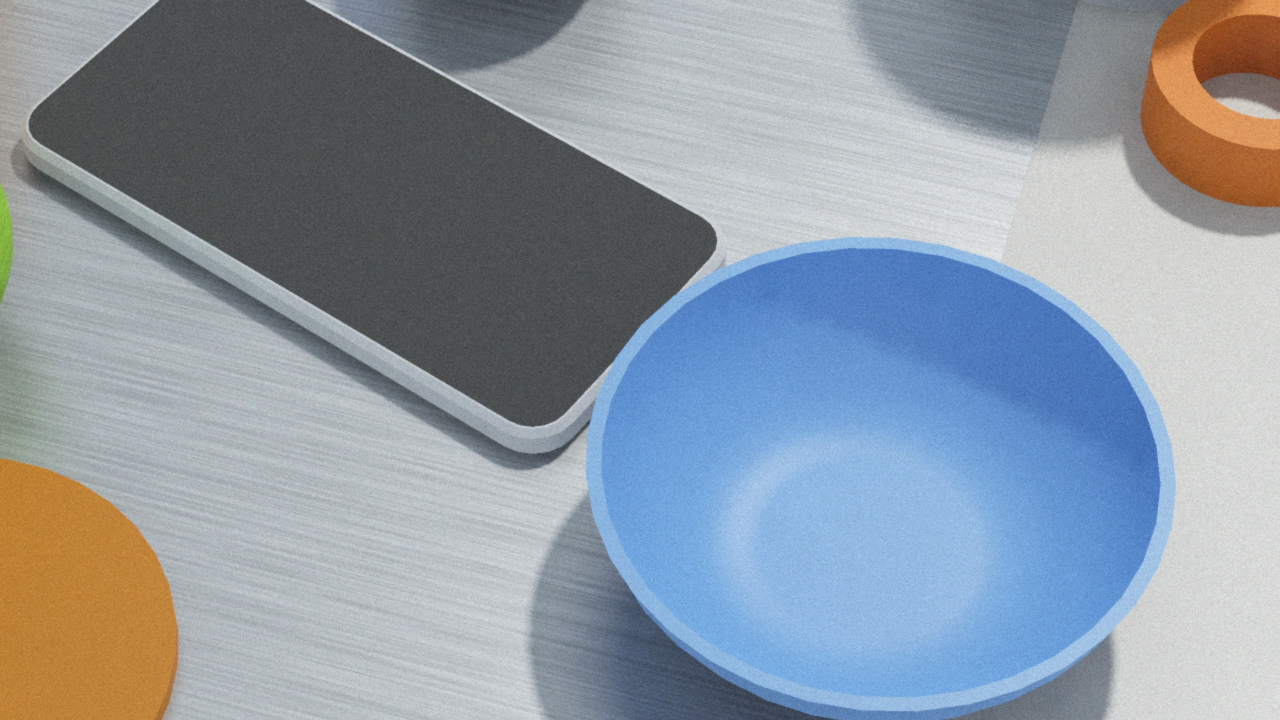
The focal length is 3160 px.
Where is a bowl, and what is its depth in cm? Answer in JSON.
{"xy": [880, 478], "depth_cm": 64.7}
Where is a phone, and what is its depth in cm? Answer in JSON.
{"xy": [376, 205], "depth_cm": 68.7}
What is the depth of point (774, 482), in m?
0.646
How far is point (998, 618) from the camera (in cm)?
62.6
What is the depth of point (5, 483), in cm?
64.5
